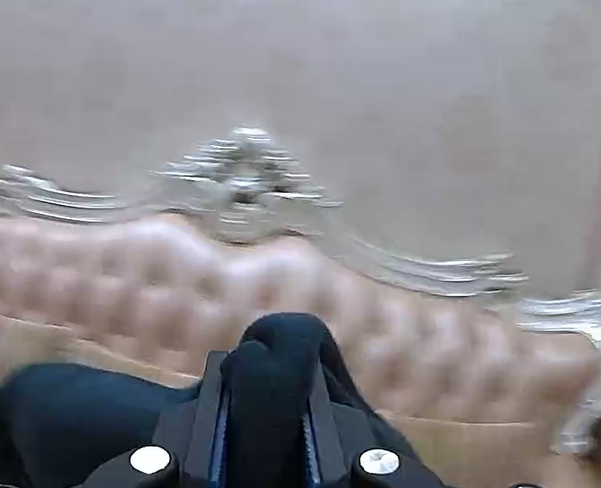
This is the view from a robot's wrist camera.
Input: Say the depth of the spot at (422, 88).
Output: 4.0 ft
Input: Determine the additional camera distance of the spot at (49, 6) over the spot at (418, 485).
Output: 3.8 ft
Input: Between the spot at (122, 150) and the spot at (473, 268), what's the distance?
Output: 3.3 ft
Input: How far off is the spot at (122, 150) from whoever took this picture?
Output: 4.3 ft
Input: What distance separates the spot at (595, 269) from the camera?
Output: 4.1 ft
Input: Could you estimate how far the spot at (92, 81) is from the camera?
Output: 4.2 ft
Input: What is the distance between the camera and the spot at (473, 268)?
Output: 4.1 ft
